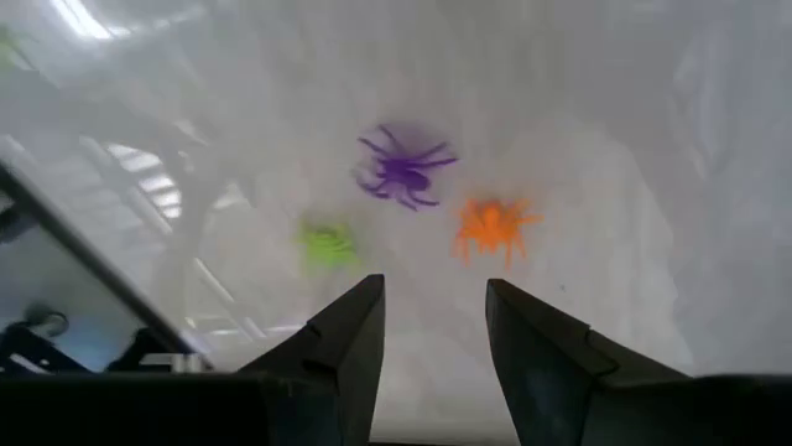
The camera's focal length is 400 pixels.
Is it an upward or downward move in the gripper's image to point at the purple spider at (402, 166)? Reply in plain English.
Move up in the image.
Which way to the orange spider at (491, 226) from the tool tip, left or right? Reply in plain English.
Right!
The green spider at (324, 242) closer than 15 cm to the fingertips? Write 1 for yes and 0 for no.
1
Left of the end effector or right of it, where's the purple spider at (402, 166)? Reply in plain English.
The answer is left.
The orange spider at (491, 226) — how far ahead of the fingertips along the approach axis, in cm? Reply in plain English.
Roughly 5.1 cm.
